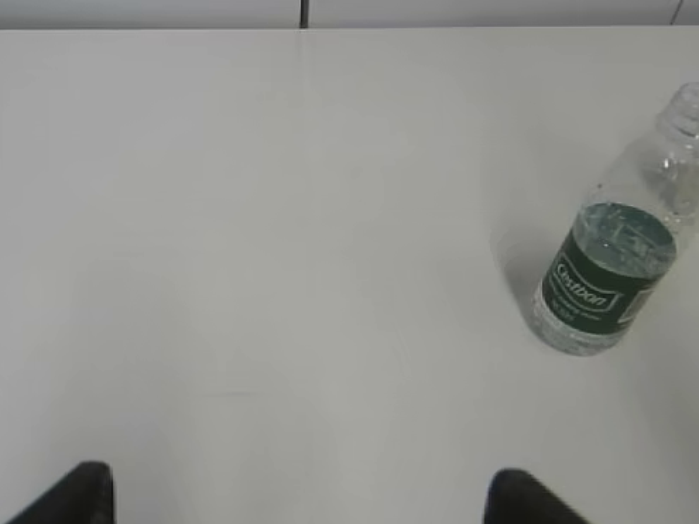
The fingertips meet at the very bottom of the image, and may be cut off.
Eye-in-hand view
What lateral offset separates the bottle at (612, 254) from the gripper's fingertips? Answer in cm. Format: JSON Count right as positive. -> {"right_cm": 16.6}
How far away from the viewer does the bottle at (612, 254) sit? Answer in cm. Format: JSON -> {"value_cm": 37.7}
